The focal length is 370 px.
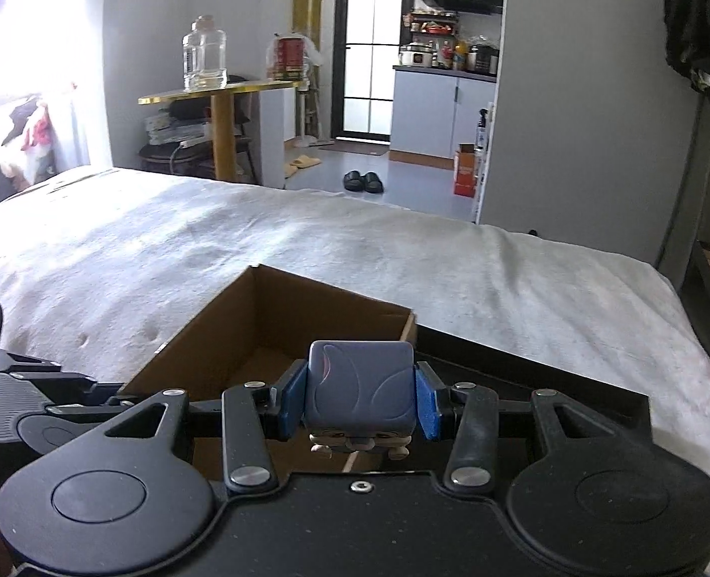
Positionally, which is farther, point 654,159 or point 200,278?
point 654,159

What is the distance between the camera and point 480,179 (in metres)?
1.603

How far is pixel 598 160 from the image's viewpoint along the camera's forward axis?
114.3 centimetres

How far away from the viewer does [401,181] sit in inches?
86.39

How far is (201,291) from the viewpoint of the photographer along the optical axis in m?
0.434

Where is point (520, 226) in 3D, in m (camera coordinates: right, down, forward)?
(0.682, -0.252, 1.416)

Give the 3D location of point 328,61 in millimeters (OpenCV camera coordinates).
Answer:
(-225, -1887, 2695)

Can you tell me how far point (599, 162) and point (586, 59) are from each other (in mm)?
400

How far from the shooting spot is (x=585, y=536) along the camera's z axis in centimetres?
3.7

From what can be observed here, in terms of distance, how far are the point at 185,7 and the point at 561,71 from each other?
5.472 feet

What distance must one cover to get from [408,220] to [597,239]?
111.7cm

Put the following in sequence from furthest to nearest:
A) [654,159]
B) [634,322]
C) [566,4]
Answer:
[654,159] > [566,4] > [634,322]

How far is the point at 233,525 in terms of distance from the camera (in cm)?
4.5

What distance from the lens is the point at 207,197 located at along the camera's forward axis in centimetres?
72.6

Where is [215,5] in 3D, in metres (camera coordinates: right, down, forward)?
(-0.667, -1.325, 1.294)

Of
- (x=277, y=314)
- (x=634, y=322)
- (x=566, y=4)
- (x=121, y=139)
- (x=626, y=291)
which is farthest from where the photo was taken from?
(x=121, y=139)

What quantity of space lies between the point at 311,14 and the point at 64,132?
212.4 cm

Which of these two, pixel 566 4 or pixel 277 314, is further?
pixel 566 4

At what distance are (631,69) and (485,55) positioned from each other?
4.884 ft

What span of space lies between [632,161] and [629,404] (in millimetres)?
1292

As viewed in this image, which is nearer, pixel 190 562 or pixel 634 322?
pixel 190 562

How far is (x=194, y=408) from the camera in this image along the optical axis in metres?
0.085

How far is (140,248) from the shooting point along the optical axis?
53.4 centimetres
